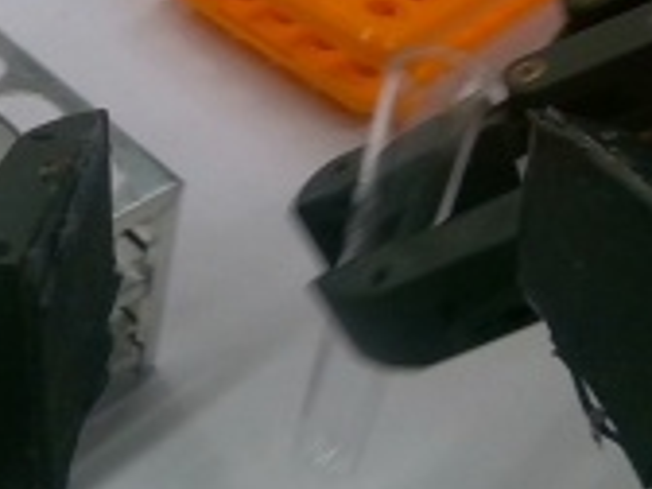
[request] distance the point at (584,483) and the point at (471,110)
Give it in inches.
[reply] About 5.9 inches
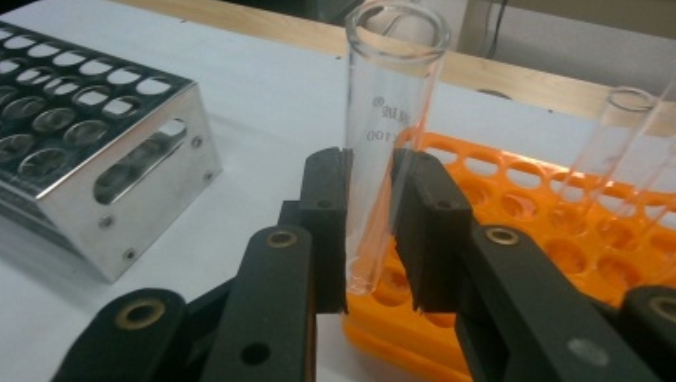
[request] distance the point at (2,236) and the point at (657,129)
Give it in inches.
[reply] About 14.0 inches
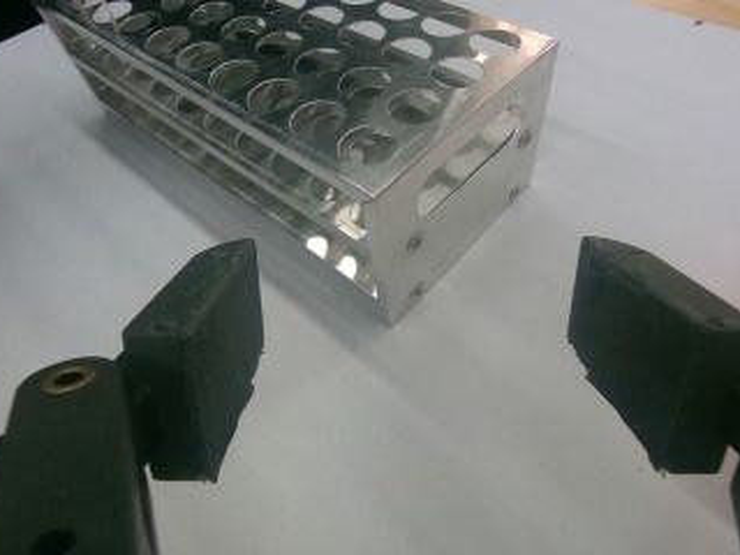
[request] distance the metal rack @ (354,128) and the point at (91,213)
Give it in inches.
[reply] About 6.8 inches
